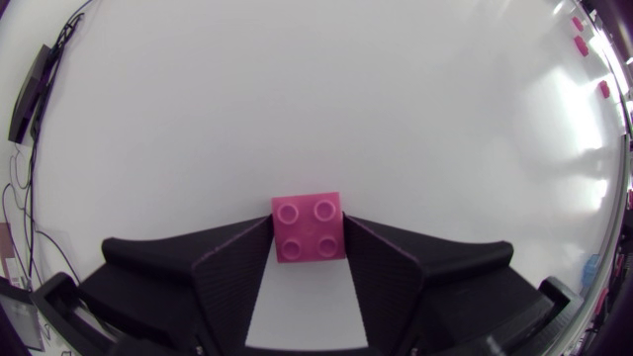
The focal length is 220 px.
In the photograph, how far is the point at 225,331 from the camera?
47mm

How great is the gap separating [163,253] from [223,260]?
16mm

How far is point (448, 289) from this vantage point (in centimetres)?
3.7

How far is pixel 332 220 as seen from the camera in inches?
3.97

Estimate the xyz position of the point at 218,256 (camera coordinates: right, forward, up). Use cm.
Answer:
(-2.2, 4.9, -2.4)

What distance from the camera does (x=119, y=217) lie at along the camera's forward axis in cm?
13.1

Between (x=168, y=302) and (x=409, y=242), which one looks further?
(x=409, y=242)

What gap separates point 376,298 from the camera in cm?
6.1

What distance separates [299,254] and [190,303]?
0.069 meters

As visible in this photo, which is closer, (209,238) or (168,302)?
(168,302)

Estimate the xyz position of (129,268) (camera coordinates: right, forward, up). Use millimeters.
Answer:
(-43, 37, -26)

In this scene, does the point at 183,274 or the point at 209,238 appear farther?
the point at 209,238

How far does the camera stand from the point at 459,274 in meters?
0.037

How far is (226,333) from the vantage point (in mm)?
47

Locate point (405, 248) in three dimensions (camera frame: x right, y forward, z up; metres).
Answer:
(0.025, 0.051, -0.023)

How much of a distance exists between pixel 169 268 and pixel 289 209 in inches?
2.69

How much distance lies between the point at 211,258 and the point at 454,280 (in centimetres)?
5.6

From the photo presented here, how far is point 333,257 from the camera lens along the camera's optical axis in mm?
99

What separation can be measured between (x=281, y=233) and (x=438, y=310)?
0.079m

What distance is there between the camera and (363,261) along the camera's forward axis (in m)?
0.075
